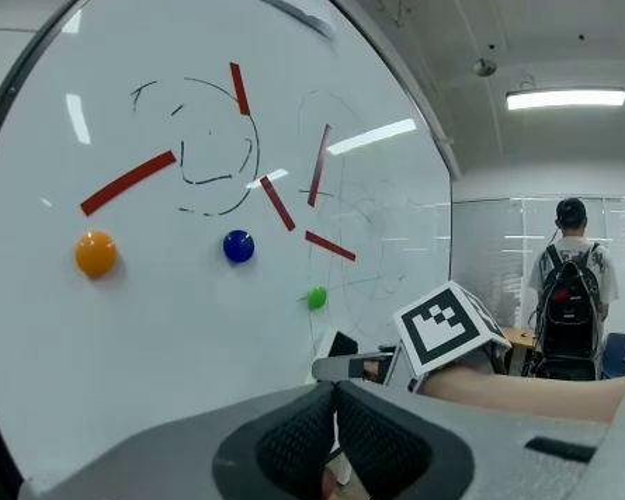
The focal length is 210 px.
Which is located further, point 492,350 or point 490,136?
point 490,136

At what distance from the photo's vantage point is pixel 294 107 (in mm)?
248

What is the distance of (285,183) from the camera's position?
0.24 metres

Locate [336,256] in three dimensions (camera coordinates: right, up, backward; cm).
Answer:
(3.3, -0.9, -29.4)

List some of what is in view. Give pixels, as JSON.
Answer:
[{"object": "person", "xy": [604, 278]}]

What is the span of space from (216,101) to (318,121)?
141 mm

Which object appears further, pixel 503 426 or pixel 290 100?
pixel 290 100

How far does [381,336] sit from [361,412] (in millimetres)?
349

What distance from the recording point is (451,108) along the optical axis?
85.84 inches

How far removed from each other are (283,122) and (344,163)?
0.380ft

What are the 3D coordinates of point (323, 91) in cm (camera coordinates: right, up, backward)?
(1.3, 23.7, -28.6)

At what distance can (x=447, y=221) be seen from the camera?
82.1cm

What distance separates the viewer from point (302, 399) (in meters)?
0.08

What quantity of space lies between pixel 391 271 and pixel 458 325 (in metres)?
0.28

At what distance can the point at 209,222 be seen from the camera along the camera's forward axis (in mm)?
179

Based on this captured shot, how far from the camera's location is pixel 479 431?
0.04 metres

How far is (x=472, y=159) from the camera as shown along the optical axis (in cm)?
252.6

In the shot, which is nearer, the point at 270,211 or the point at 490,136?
the point at 270,211
